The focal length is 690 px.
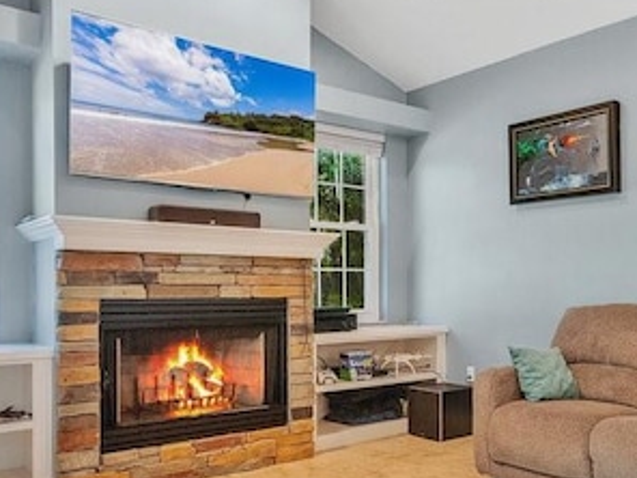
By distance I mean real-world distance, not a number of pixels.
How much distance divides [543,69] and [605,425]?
2528 mm

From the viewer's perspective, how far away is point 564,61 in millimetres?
4427

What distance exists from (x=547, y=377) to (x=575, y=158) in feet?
4.95

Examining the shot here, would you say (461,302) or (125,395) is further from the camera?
(461,302)

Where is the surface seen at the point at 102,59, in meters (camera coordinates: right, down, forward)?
(-1.09, -0.91, 3.83)

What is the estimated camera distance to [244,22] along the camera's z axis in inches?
174

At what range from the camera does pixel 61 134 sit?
12.6 feet

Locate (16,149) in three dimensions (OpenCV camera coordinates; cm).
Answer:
(-168, -49, 422)

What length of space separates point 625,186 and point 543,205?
616mm

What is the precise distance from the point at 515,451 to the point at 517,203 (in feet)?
6.30

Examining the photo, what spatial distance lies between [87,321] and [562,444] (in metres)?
2.47

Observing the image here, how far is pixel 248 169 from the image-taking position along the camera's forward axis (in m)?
4.26

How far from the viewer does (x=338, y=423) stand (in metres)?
4.75

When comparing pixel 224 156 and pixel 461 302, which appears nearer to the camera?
pixel 224 156

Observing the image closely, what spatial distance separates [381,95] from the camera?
5.58 m

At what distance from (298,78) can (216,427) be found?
217 cm

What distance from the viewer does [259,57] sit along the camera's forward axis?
14.3ft

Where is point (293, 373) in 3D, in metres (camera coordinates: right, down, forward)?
(-0.14, 0.84, 4.32)

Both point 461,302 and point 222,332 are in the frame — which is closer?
point 222,332

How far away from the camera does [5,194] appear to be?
4.16m

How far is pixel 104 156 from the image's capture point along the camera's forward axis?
3.84 metres
